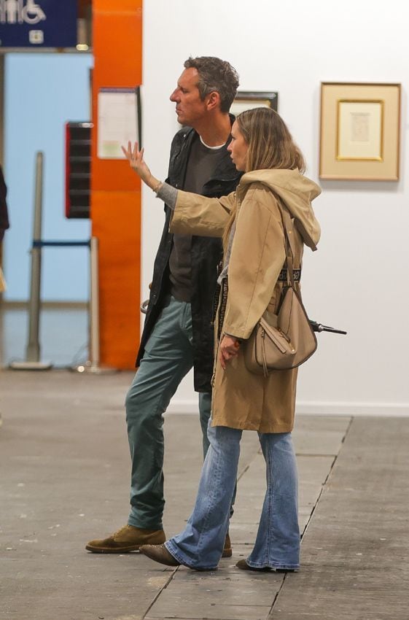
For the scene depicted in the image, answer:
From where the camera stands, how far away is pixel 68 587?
726 centimetres

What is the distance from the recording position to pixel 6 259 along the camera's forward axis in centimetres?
3394

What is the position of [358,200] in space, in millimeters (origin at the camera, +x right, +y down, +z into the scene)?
(957, -683, 14656)

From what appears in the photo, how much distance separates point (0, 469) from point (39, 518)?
204 centimetres

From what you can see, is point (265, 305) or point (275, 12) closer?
point (265, 305)

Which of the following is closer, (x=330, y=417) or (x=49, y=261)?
(x=330, y=417)

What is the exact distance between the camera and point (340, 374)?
14.7m

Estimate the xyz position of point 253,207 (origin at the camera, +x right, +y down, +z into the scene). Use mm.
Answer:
(148, -310, 7133)

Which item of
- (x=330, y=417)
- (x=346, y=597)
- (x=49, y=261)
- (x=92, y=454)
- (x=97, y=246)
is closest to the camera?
(x=346, y=597)

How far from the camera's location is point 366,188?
14.6 metres

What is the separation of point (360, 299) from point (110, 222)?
5097 mm

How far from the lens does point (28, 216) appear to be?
33937 mm

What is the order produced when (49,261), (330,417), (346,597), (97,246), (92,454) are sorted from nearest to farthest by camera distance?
(346,597) < (92,454) < (330,417) < (97,246) < (49,261)

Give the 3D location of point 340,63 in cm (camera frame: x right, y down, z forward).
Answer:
(84, -152, 1458)

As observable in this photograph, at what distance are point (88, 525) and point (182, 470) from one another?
7.21 ft

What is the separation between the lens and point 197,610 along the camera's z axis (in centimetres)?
675

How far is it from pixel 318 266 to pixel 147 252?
1.06 metres

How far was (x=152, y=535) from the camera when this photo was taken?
812 cm

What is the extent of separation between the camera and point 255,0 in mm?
14531

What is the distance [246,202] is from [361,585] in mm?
1238

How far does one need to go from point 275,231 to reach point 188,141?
3.13 ft

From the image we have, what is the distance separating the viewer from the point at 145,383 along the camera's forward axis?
799 cm

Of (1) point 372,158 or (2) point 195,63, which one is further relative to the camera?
(1) point 372,158
